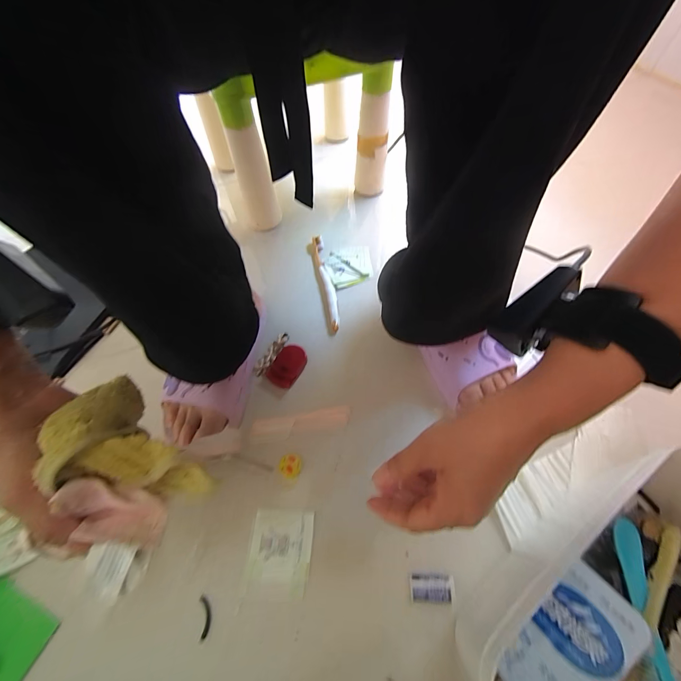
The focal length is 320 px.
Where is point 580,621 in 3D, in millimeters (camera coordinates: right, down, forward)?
(166, 195, 220)

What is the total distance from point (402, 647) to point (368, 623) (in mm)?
32

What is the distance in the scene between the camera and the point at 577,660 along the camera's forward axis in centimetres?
21.1

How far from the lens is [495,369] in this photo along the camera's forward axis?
35.8cm

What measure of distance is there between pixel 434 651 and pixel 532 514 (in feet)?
0.491

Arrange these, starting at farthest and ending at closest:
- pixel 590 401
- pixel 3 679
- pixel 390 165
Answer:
pixel 390 165 > pixel 3 679 > pixel 590 401

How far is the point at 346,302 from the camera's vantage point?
0.475 m

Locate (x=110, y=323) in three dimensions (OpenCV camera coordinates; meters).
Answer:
(-0.336, -0.024, 0.463)

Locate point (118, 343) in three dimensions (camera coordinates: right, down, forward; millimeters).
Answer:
(-322, 4, 460)

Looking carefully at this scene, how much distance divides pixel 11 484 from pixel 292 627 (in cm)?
24.1

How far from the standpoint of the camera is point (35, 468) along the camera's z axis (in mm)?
192

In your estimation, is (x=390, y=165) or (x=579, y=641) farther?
(x=390, y=165)

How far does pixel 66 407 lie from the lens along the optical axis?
0.688ft

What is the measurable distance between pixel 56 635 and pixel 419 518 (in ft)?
1.140

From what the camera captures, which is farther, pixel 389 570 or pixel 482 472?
pixel 389 570

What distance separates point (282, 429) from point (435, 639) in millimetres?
233

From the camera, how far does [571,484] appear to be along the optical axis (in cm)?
32.5

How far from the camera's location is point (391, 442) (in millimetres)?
356

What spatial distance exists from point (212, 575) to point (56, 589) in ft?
0.473

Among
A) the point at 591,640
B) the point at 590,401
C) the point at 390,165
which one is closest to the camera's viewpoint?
the point at 590,401

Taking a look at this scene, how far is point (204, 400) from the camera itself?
352mm

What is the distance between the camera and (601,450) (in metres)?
0.331

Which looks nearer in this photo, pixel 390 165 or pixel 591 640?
pixel 591 640
